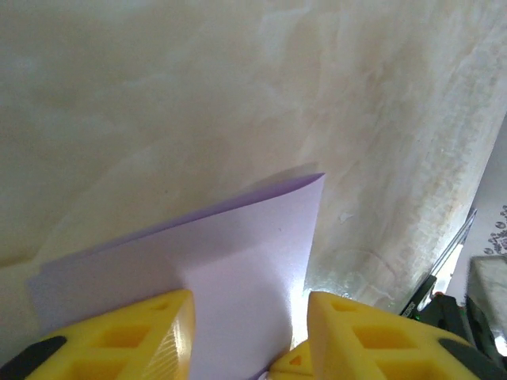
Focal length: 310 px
alignment offset from the gripper axis to the paper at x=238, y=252 ... Left 0.4 cm, up 0.6 cm
the paper approach depth from the jaw tips ... 1.9 cm
